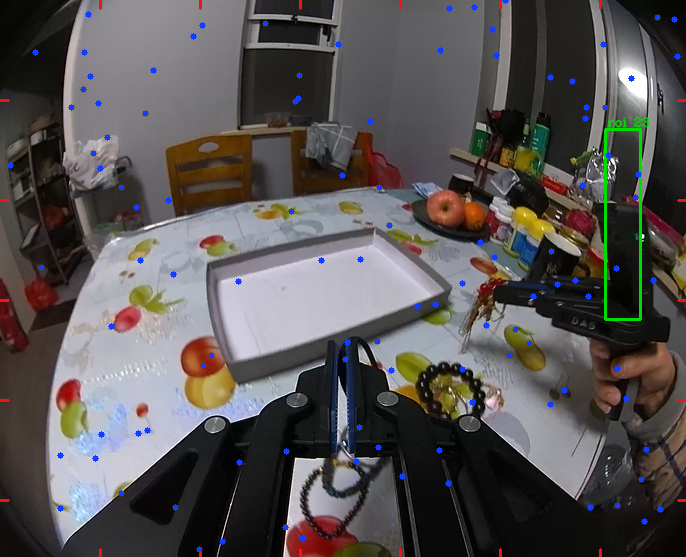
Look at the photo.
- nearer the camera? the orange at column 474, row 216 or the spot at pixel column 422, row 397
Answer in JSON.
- {"estimate": "spot at pixel column 422, row 397"}
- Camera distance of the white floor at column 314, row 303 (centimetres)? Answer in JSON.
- {"estimate_cm": 34.6}
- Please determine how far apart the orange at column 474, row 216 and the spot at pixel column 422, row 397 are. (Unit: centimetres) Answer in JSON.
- {"estimate_cm": 46.8}
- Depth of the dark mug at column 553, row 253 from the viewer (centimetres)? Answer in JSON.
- {"estimate_cm": 32.7}
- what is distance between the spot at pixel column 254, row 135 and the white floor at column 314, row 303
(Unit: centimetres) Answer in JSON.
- {"estimate_cm": 117.8}
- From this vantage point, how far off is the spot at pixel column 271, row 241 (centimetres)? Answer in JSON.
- {"estimate_cm": 47.8}
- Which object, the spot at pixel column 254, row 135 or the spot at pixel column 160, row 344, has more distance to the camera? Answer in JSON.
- {"estimate": "spot at pixel column 254, row 135"}
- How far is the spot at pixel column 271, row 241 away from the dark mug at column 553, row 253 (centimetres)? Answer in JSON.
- {"estimate_cm": 50.0}
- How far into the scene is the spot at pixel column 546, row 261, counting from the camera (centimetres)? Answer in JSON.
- {"estimate_cm": 34.6}
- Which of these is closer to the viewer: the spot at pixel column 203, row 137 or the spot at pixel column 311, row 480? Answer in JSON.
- {"estimate": "spot at pixel column 311, row 480"}
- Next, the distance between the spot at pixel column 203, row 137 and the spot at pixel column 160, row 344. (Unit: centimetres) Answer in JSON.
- {"estimate_cm": 108.2}
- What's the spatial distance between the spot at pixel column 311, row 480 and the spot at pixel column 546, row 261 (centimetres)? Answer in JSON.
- {"estimate_cm": 45.1}
